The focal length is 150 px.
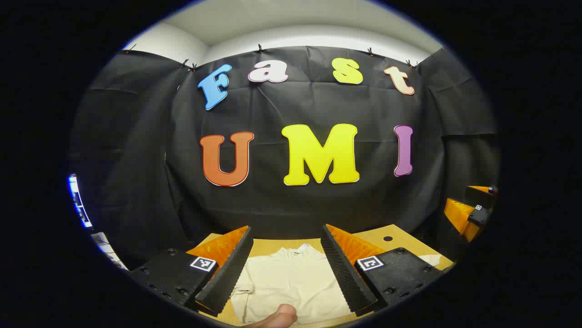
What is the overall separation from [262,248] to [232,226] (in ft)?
0.671

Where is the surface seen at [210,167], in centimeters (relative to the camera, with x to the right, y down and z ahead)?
(-40.6, -0.1, 66.2)

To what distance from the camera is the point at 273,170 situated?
2.086ft

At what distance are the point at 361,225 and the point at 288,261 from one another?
417mm

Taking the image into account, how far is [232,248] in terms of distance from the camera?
94 mm

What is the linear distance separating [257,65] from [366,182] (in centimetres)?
92.7

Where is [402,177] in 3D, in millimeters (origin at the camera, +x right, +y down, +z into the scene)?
(600, 57, 606)

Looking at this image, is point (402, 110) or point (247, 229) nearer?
point (247, 229)

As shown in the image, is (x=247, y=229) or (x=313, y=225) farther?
(x=313, y=225)

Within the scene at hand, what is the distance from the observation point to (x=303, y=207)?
2.084 feet

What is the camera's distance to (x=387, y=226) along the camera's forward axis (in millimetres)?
650

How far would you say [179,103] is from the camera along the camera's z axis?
2.064 ft

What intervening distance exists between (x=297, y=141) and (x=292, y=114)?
151mm

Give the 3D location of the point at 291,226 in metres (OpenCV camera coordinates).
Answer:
(0.006, 0.313, 0.643)

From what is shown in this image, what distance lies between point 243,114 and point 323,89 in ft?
1.380

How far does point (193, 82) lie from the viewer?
642 millimetres

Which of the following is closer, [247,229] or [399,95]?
[247,229]

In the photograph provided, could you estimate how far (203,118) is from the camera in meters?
0.664

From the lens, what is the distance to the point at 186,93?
0.634m

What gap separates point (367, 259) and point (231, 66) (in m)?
1.060

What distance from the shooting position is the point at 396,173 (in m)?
0.599
